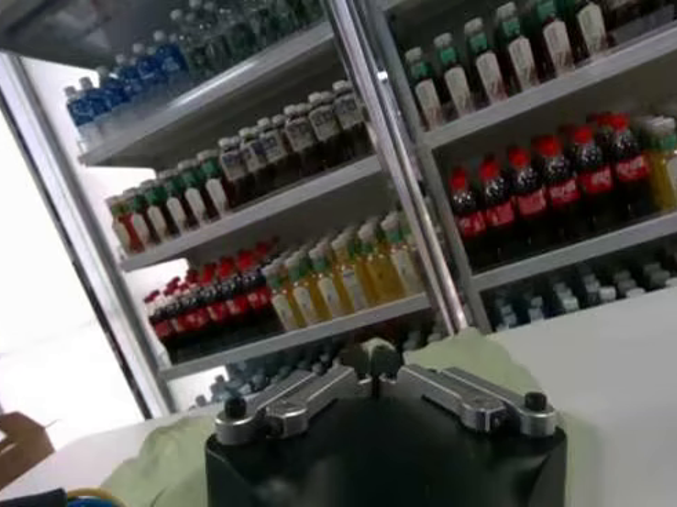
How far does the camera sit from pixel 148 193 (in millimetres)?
1377

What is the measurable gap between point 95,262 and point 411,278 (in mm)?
1734

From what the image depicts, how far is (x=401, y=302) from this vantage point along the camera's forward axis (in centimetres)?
112.2

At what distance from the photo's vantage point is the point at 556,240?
102.4 cm

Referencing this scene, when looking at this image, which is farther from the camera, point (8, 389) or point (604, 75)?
point (8, 389)

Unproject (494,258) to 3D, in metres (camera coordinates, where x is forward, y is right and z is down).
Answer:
(1.072, 0.372, 0.011)

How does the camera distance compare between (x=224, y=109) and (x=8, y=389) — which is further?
(x=8, y=389)

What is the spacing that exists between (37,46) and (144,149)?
41.1 cm

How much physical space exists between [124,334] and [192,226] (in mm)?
1208

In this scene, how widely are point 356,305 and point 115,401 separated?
185.5cm

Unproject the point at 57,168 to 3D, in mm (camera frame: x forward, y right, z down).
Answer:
(2184, -1307, -395)

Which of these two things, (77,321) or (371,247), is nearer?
(371,247)

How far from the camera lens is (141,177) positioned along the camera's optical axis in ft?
6.319

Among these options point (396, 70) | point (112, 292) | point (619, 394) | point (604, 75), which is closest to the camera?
point (619, 394)

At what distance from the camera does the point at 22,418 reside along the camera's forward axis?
100.98 inches

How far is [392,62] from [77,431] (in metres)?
2.618

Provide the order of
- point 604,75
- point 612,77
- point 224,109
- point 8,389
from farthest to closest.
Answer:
point 8,389, point 224,109, point 612,77, point 604,75

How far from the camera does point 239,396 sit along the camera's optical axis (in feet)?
4.534

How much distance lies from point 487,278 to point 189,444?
2.378 ft

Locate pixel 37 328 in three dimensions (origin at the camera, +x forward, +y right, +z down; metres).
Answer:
(2.485, -1.594, 0.399)

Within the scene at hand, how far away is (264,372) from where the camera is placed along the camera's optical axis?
57.17 inches

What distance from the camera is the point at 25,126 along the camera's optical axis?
221.2 centimetres

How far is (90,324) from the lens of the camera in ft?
7.757
